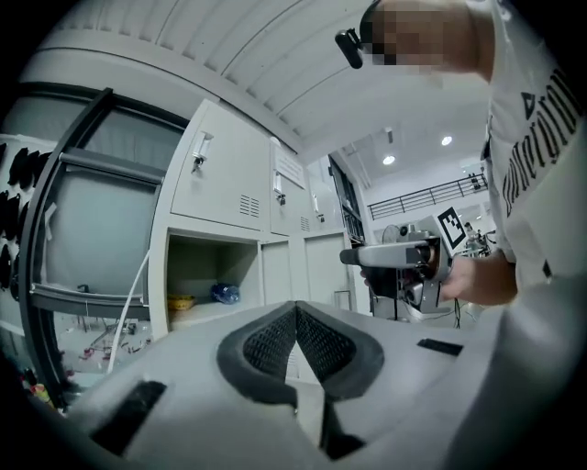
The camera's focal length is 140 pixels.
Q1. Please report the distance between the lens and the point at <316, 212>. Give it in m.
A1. It's about 0.75 metres away.

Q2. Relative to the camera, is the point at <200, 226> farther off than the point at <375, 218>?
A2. No

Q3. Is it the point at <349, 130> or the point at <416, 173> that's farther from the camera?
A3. The more distant is the point at <416, 173>.

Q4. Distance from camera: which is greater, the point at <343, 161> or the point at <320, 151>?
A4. The point at <343, 161> lies farther out.

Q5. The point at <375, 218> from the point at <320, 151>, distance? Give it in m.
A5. The distance is about 5.44 metres.

